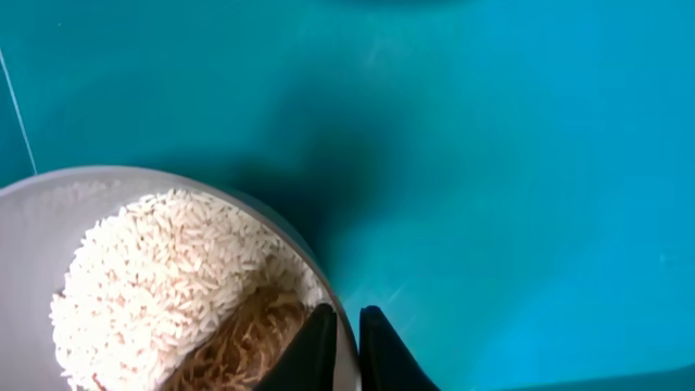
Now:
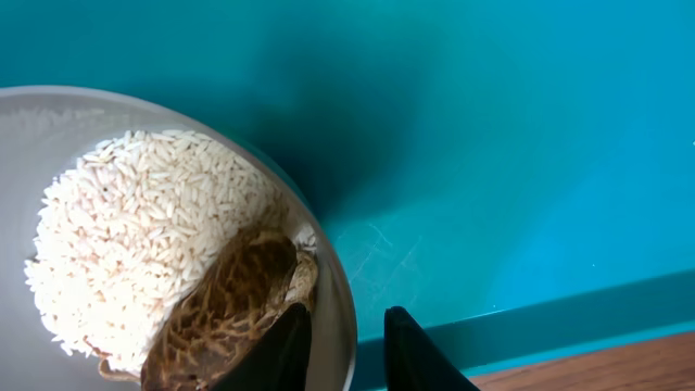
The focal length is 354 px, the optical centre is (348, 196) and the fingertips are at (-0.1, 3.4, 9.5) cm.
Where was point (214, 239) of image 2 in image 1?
[234, 295]
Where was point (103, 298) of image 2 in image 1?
[122, 339]
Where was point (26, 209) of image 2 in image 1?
[66, 250]
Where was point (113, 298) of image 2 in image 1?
[131, 340]
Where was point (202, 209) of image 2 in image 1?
[227, 266]
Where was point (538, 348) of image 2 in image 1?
out of view
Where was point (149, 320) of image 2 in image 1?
[160, 366]
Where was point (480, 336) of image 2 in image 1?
out of view
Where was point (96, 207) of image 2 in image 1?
[130, 254]
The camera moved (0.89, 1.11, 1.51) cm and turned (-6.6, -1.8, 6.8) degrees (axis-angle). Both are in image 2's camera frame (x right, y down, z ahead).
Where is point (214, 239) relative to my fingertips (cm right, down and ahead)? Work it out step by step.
In image 1: (234, 295)
Lens distortion: small
With the camera's turn undone = (234, 295) rotated by (6.6, 1.8, -6.8) degrees = (259, 263)
Parallax in x = 259 − 214 = 45 px
Pixels from centre = 259 − 348 = -89 px
Depth = (focal length × move right − pixels from centre × move ahead) / parallax = (354 × 0.89 − (-89) × 1.51) / 45 = (315.06 − (-134.39)) / 45 = 449.45 / 45 = 10.0 cm
Right of the camera = (x − centre x) × depth / focal length = (214 − 348) × 10.0 / 354 = -3.8 cm
Down from the camera = (y − centre y) × depth / focal length = (239 − 196) × 10.0 / 354 = 1.2 cm
From the fingertips = (right, down, depth) − fingertips = (-3.8, 1.2, 10.0) − (-0.1, 3.4, 9.5) = (-3.7, -2.2, 0.5) cm
Between the fingers? maybe
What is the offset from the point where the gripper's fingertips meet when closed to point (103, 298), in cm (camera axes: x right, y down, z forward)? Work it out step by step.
In image 1: (122, 339)
Lens distortion: small
With the camera's turn undone = (122, 339) rotated by (6.6, 1.8, -6.8) degrees = (161, 315)
Parallax in x = 161 − 103 = 58 px
Pixels from centre = 161 − 348 = -187 px
Depth = (focal length × move right − pixels from centre × move ahead) / parallax = (354 × 0.89 − (-187) × 1.51) / 58 = (315.06 − (-282.37)) / 58 = 597.43 / 58 = 10.3 cm
Right of the camera = (x − centre x) × depth / focal length = (103 − 348) × 10.3 / 354 = -7.1 cm
Down from the camera = (y − centre y) × depth / focal length = (298 − 196) × 10.3 / 354 = 3.0 cm
From the fingertips = (right, down, depth) − fingertips = (-7.1, 3.0, 10.3) − (-0.1, 3.4, 9.5) = (-7.0, -0.4, 0.8) cm
Between the fingers? no
